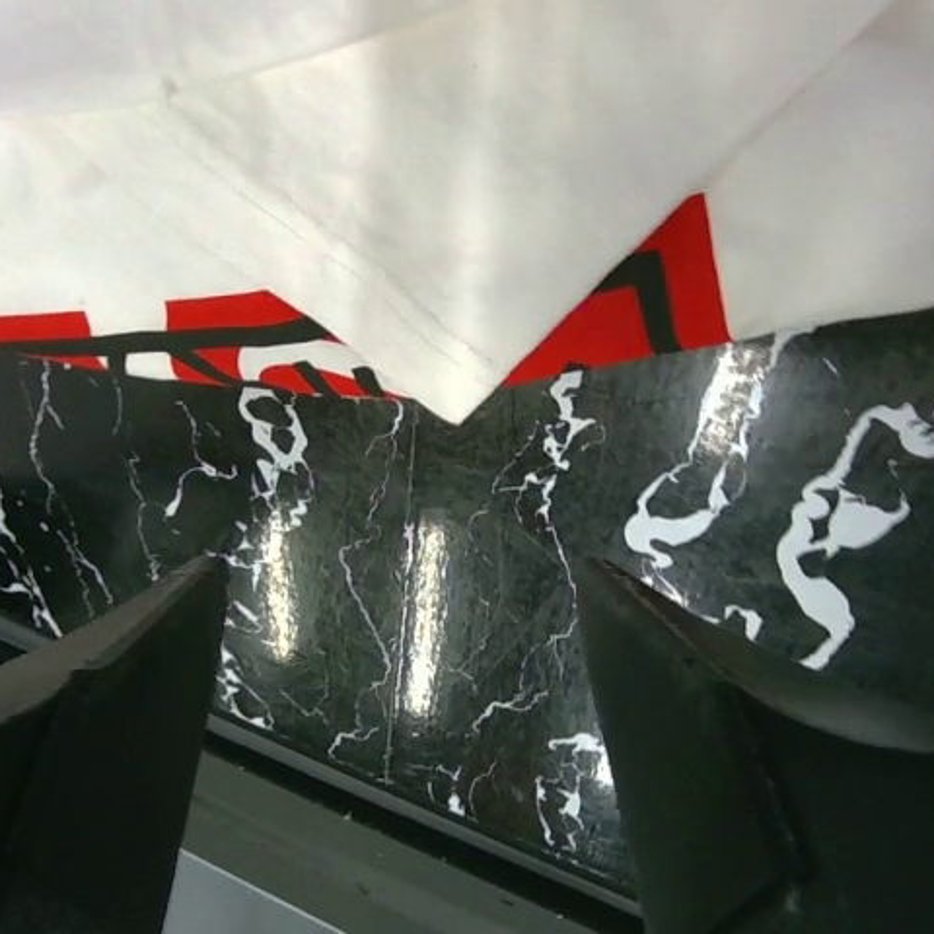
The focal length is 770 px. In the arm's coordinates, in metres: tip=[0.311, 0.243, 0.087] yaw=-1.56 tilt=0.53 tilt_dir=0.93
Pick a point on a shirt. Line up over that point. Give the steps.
Shirt: pixel (450, 399)
Where the gripper would land: (525, 403)
Offset right in the image ≈ -0.017 m
Offset up in the image ≈ 0.003 m
Image right, in the arm's axes = (cos(yaw), sin(yaw)) = (cos(-1.56), sin(-1.56)) = (0.011, -1.000)
Image up, in the arm's axes = (-sin(yaw), cos(yaw)) = (1.000, 0.011)
Move = offset right · image right + offset up · image up = -0.017 · (0.011, -1.000) + 0.003 · (1.000, 0.011) = (0.003, 0.017) m
Target = tip + move = (0.311, 0.243) + (0.003, 0.017) = (0.314, 0.260) m
Length of the move = √(0.003² + 0.017²) = 0.017 m
Lined up before moving (within 0.02 m)? 0.017 < 0.02, so yes
